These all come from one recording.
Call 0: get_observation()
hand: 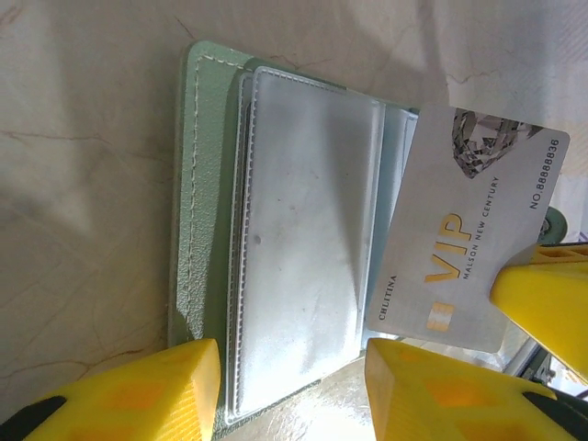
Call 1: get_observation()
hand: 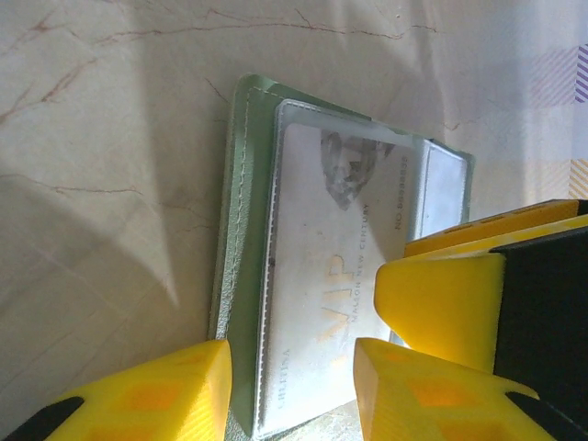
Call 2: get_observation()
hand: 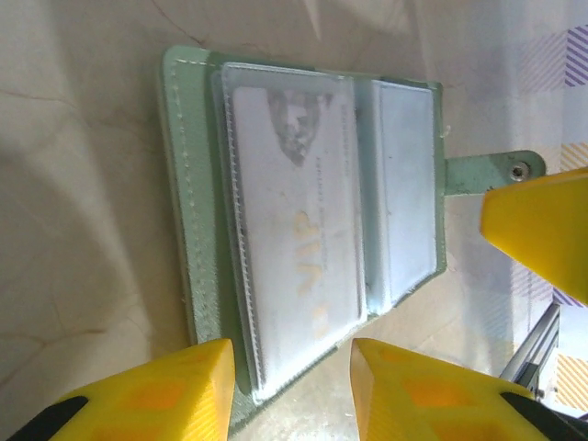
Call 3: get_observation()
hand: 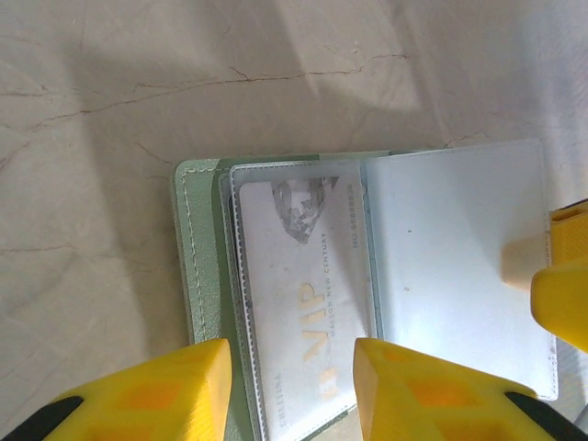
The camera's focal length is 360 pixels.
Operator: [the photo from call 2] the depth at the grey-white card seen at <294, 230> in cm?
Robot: Roughly 11.0 cm
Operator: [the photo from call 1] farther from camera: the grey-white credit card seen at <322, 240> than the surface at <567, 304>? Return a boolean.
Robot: True
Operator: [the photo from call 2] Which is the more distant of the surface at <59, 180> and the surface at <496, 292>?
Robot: The surface at <496, 292>
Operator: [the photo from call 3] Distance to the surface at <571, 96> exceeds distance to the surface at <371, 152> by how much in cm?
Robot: Roughly 17.5 cm
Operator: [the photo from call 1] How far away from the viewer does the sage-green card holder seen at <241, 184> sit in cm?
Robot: Roughly 9.1 cm
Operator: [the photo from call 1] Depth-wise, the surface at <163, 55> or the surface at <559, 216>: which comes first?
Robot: The surface at <163, 55>
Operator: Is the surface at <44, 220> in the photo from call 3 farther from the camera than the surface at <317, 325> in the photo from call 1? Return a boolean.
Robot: False
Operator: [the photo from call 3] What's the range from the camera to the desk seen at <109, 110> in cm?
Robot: Roughly 9.8 cm
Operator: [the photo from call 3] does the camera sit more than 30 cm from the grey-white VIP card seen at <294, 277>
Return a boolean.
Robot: False
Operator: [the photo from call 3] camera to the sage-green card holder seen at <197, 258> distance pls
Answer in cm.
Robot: Roughly 10.3 cm
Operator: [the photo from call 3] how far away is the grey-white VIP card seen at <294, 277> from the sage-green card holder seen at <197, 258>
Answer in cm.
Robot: Roughly 3.5 cm
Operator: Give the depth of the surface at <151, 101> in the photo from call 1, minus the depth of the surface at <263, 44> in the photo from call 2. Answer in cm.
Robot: -3.1 cm
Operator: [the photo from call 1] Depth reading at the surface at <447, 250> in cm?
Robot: Roughly 9.8 cm
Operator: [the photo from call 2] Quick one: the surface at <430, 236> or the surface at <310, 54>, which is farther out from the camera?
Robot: The surface at <430, 236>
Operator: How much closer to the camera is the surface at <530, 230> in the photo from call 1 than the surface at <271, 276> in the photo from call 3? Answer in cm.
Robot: 2.4 cm
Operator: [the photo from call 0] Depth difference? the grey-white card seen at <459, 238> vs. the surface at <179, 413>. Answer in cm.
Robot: Roughly 7.0 cm
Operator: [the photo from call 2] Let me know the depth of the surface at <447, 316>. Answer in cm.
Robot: Roughly 23.6 cm
